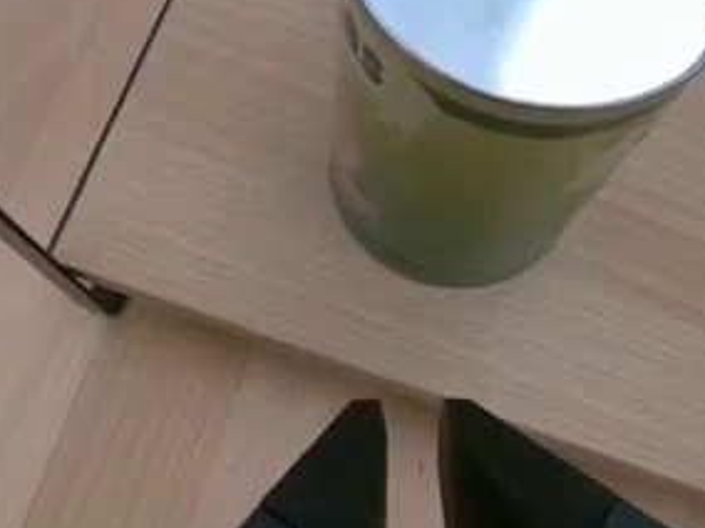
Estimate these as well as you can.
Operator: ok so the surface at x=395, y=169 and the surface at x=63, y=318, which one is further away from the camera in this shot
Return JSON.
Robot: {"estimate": "surface at x=63, y=318"}
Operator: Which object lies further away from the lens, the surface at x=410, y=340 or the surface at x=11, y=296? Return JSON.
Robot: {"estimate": "surface at x=11, y=296"}
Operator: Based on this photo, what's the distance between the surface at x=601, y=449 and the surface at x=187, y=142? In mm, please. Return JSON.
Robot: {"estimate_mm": 139}
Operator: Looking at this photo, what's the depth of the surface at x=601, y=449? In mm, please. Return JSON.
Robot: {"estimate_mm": 204}
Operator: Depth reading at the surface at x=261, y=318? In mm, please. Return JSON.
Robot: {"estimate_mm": 211}
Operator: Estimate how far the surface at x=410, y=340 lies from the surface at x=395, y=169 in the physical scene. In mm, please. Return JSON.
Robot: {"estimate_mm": 66}
